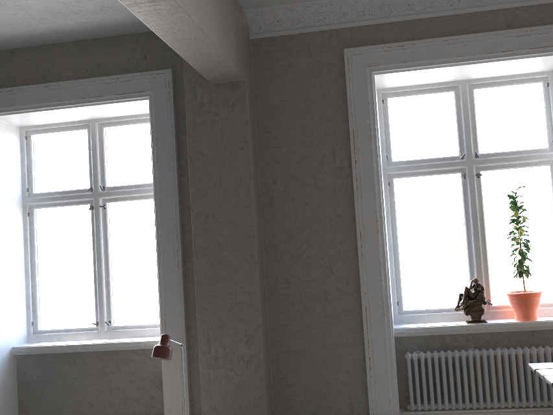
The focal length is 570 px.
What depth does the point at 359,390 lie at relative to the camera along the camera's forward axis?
4031mm

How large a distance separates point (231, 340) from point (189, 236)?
2.82 ft

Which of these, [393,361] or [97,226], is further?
[97,226]

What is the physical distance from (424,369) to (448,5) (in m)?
2.63

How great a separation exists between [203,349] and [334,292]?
3.32 ft

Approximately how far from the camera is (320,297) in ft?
13.6

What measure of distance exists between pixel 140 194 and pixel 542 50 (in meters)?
3.30

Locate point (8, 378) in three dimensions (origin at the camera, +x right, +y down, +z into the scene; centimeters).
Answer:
(-214, 137, 474)

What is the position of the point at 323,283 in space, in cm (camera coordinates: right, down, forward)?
(34, 55, 415)

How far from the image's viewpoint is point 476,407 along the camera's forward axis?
3986mm

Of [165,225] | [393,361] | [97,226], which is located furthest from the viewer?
[97,226]

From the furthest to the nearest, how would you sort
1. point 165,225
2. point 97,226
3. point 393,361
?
point 97,226 → point 165,225 → point 393,361

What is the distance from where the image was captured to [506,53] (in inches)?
156

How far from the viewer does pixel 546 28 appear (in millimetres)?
3921

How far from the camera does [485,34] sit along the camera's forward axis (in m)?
4.01

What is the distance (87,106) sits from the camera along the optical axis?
4.65 metres

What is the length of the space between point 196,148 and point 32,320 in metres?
2.20

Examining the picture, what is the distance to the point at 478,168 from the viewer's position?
171 inches

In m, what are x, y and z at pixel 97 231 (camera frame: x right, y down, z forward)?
(-1.50, 0.20, 4.95)

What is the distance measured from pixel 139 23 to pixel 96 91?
0.63 m

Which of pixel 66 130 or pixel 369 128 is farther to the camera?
pixel 66 130

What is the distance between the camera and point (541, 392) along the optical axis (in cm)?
394

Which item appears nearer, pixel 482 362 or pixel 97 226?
pixel 482 362
